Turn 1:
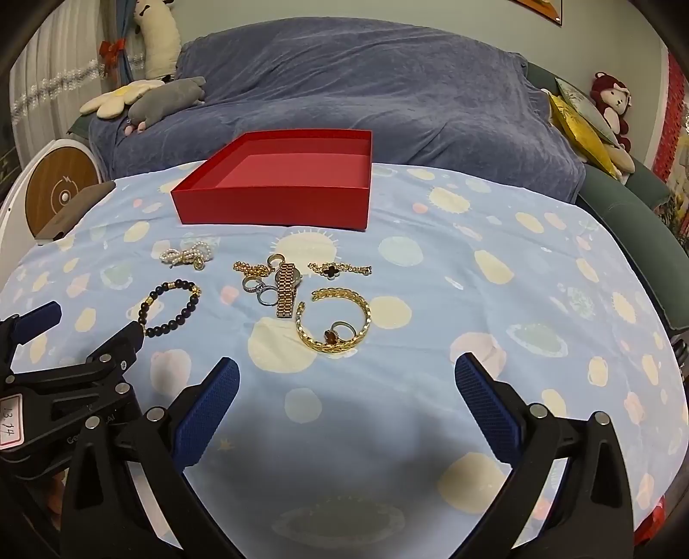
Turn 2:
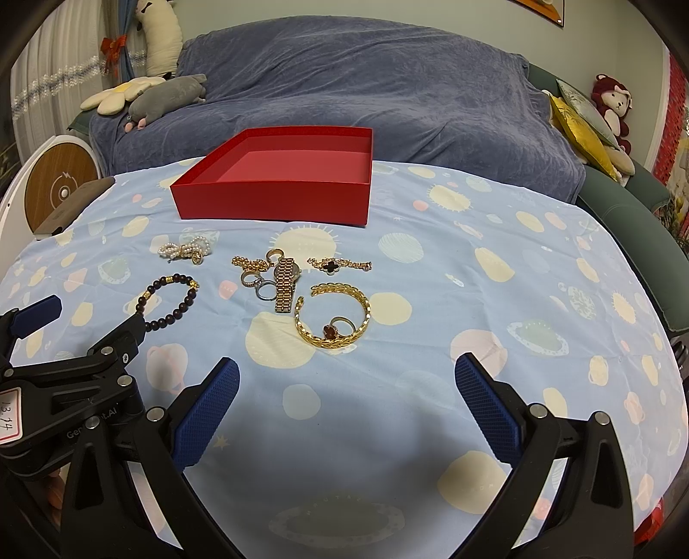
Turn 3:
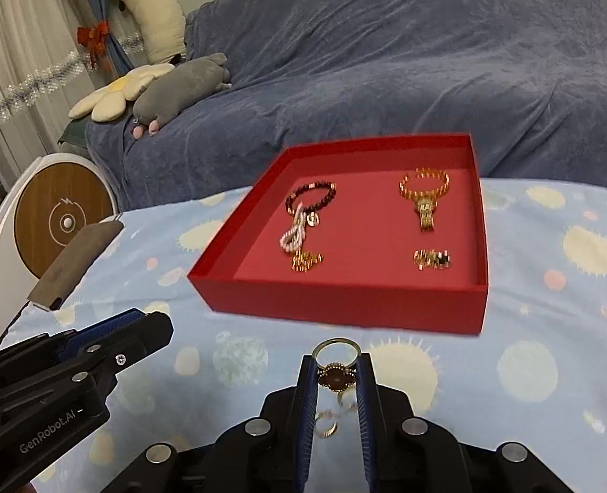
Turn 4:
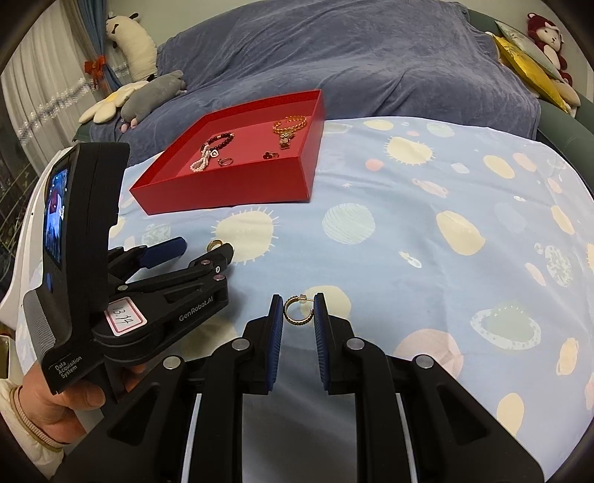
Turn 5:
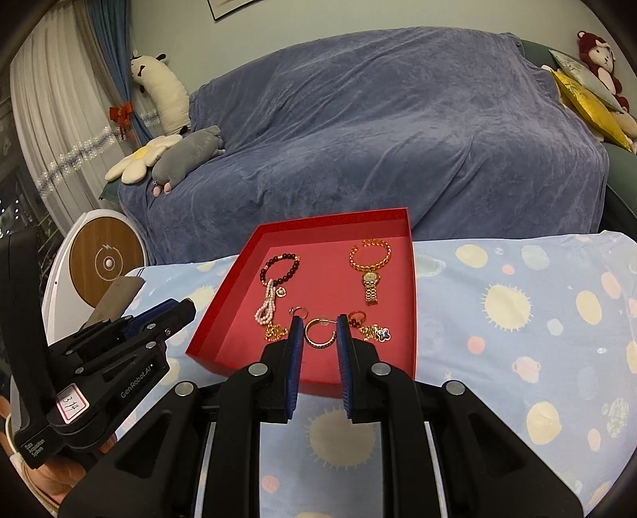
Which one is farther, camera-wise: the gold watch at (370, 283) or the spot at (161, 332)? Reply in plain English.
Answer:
The gold watch at (370, 283) sits farther back.
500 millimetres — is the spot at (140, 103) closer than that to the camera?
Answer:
No.
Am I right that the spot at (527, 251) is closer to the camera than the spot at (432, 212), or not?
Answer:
Yes.
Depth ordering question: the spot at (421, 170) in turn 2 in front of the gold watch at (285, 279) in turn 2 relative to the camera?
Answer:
No.
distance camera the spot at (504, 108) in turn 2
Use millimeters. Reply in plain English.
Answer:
Maybe 877 millimetres.
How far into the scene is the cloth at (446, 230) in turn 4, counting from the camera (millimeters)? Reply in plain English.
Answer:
Maybe 163 millimetres.
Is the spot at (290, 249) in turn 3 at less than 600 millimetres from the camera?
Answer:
Yes.
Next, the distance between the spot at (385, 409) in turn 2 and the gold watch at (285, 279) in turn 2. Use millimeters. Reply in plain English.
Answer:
It's about 127 millimetres.
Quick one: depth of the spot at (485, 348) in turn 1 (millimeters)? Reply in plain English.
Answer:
Approximately 185 millimetres.
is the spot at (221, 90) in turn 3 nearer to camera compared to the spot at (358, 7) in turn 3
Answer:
No.
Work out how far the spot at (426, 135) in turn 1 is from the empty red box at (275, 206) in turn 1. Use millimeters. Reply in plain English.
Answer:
~701 millimetres
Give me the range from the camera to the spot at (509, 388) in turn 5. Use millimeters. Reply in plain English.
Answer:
I'd estimate 152 millimetres.
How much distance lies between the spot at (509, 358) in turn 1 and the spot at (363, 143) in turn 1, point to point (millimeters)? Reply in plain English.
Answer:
I get 401 millimetres.
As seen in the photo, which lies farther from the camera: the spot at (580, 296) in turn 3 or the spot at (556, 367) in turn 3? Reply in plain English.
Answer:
The spot at (580, 296) in turn 3 is the farther one.
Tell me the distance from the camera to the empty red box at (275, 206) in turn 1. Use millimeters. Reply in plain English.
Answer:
268 millimetres.
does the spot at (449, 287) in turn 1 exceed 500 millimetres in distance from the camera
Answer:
No.
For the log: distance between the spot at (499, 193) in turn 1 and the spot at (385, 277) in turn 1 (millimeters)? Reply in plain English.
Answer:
312 millimetres or so.
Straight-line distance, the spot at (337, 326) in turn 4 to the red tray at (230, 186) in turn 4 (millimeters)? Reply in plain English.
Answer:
approx 174 millimetres
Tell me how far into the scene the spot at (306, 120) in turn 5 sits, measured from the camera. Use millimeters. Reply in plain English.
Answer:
About 954 millimetres from the camera.
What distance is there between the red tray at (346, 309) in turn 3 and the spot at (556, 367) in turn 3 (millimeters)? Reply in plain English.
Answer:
It's about 158 millimetres.
